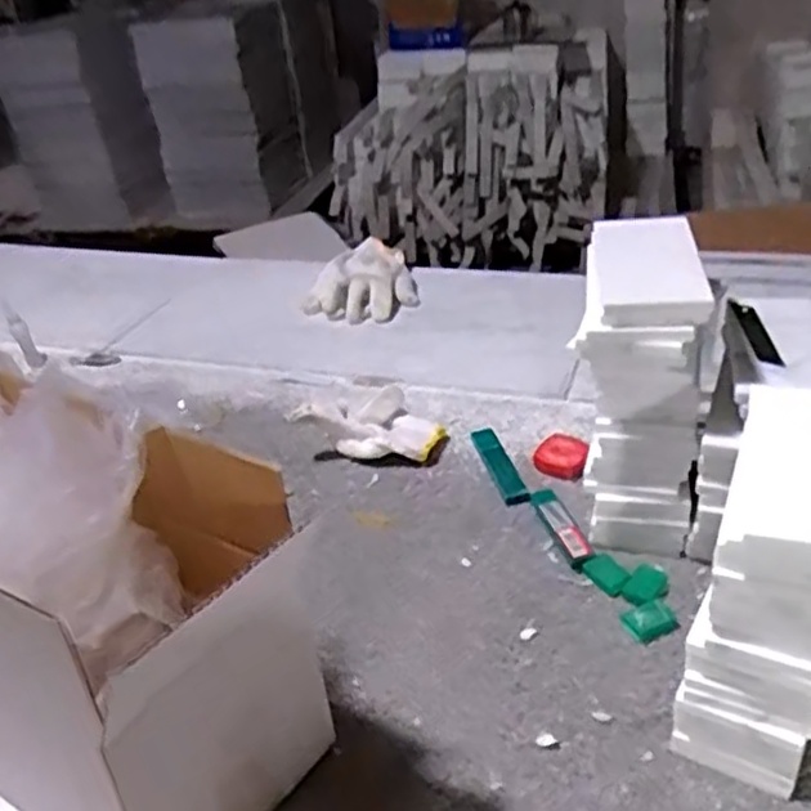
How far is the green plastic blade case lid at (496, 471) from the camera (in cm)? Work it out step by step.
Opposite edges: (480, 429), (519, 503)
Physical size ≈ 8.2 cm
Apparent size = √((519 - 480)² + (503 - 429)²) = 84 px
Focal length ≈ 870 px
Depth = focal length × physical size / apparent size = 870 × 8.2 / 84 = 84.9 cm
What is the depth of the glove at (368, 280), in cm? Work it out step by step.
Opposite edges: (302, 303), (419, 303)
Physical size ≈ 16.2 cm
Apparent size = 419 - 302 = 117 px
Depth = focal length × physical size / apparent size = 870 × 16.2 / 117 = 120.5 cm
